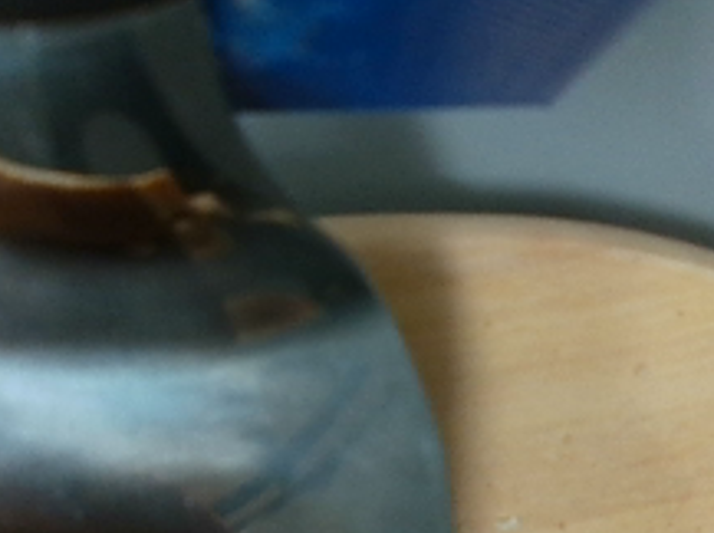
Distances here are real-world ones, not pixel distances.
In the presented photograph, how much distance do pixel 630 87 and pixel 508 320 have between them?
33 millimetres

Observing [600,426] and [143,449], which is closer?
[143,449]

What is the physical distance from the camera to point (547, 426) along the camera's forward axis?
0.109 meters

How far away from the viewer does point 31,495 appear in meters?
0.078

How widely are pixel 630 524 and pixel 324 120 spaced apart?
0.187 ft

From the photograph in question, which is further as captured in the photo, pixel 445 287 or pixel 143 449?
pixel 445 287

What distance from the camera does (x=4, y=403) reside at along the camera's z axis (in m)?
0.077

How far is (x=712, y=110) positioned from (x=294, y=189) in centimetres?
4.9

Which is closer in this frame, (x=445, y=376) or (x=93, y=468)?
(x=93, y=468)

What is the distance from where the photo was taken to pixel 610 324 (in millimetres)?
106

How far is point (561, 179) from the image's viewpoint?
11.9 cm

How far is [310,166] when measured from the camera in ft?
0.373

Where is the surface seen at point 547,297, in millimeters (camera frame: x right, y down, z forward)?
(20, 3, 104)

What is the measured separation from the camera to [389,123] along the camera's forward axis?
0.114m

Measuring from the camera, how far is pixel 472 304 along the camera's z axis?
103mm

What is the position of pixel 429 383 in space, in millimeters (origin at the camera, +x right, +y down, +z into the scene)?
(8, 12, 105)

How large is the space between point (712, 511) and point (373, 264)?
0.165ft

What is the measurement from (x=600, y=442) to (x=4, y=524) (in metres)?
0.063

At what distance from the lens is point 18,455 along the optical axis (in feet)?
0.255

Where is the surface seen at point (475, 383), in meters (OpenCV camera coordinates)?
(0.012, 0.012, 0.106)
